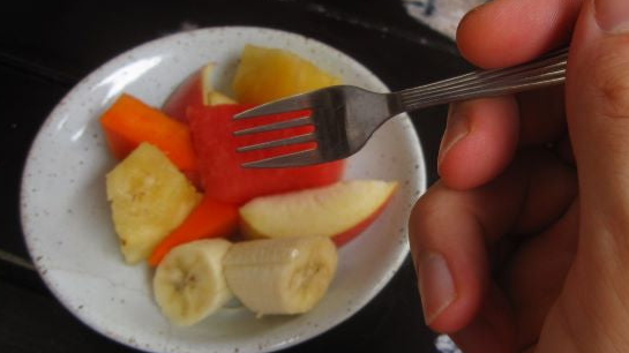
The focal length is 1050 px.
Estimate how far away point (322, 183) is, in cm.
46.2
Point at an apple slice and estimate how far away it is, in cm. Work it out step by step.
Location: (317, 211)
Opposite edges: (241, 223), (390, 198)
Apparent size = sqrt((390 - 241)^2 + (223 - 198)^2) = 151 px
Actual size: about 6.4 cm
Depth = focal length * actual size / apparent size = 1050 * 6.4 / 151 = 44.5 cm
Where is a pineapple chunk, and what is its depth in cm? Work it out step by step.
Location: (148, 200)
Opposite edges: (137, 261), (156, 148)
Apparent size = sqrt((156 - 137)^2 + (261 - 148)^2) = 115 px
Actual size: about 4.8 cm
Depth = focal length * actual size / apparent size = 1050 * 4.8 / 115 = 43.8 cm
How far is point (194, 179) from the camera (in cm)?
46.9
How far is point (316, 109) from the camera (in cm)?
39.0
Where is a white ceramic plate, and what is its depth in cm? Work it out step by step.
Location: (94, 238)
Opposite edges: (24, 203), (412, 203)
Apparent size = 412 - 24 = 388 px
Actual size: about 16.4 cm
Depth = focal length * actual size / apparent size = 1050 * 16.4 / 388 = 44.4 cm
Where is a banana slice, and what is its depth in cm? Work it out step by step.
Location: (281, 272)
Opposite edges: (226, 279), (336, 267)
Apparent size = sqrt((336 - 226)^2 + (279 - 267)^2) = 111 px
Actual size: about 4.5 cm
Depth = focal length * actual size / apparent size = 1050 * 4.5 / 111 = 42.6 cm
